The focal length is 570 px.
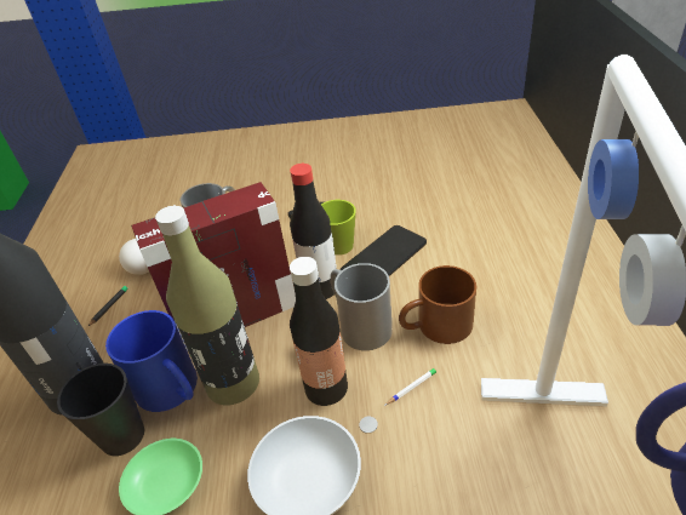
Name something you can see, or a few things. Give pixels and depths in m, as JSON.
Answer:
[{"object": "cup", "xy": [343, 229], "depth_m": 0.944}, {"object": "bottle", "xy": [316, 337], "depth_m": 0.674}]

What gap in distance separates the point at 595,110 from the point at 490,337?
1.556 feet

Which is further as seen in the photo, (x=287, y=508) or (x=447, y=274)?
(x=447, y=274)

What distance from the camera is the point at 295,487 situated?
68.3 cm

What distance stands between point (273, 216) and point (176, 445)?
0.32 metres

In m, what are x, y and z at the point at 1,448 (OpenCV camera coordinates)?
(-0.447, 0.251, 0.770)

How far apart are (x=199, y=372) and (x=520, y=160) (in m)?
0.77

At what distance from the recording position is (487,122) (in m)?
1.28

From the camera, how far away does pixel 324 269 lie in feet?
2.86

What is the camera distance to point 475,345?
816 mm

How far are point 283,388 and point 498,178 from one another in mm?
611

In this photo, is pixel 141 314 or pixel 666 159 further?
pixel 141 314

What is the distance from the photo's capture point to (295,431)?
0.72 meters

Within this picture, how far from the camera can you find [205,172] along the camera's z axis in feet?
4.03

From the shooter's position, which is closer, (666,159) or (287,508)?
(666,159)

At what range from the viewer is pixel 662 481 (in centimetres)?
64.5

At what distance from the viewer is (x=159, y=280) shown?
763 mm

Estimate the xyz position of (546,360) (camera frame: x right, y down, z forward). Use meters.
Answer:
(0.250, 0.127, 0.686)
